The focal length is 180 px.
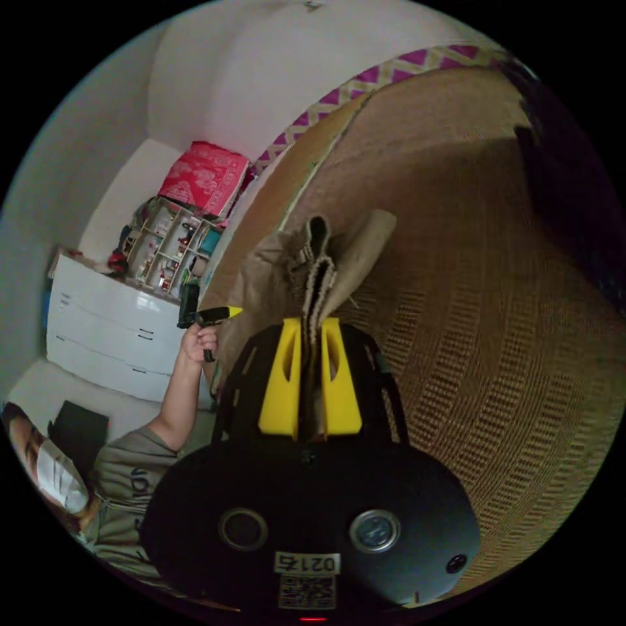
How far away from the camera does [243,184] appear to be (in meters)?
2.315

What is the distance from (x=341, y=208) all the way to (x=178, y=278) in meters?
3.212

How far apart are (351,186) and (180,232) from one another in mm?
3200

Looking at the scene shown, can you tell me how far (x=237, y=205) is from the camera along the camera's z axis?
231.0cm

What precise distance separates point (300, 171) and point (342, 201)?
61.2 cm

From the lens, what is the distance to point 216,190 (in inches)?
83.26

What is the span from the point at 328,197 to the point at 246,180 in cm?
278.5

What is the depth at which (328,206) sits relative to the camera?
470 millimetres

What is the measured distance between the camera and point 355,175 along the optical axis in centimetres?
42.8

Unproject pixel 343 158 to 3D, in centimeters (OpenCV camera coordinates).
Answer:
(11.1, -59.0, 52.3)

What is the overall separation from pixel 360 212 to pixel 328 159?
19.91 inches

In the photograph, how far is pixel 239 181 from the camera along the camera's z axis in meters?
2.194

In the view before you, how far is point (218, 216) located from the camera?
2.284 meters

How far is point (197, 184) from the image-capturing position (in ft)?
6.466

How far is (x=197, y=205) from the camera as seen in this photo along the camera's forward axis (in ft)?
6.850

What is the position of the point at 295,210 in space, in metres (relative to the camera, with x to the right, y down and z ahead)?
(-0.068, -0.411, 0.629)

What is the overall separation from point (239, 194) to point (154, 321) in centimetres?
232.5

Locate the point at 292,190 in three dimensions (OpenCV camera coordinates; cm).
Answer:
(-10.2, -61.9, 76.0)
